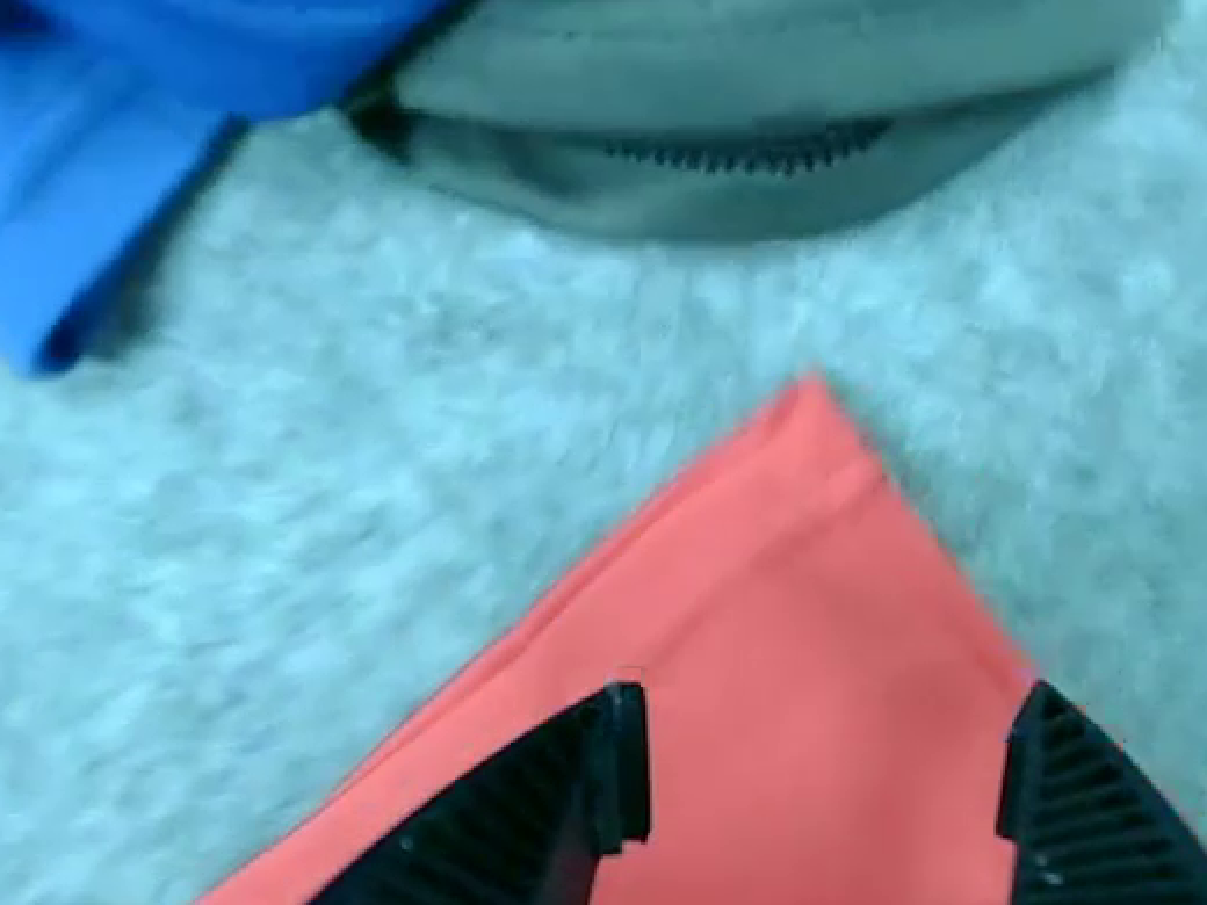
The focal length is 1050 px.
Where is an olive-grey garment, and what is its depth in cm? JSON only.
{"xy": [609, 117], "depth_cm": 12.7}
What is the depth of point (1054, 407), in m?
0.158
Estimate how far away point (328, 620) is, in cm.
16.4
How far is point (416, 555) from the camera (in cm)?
16.1
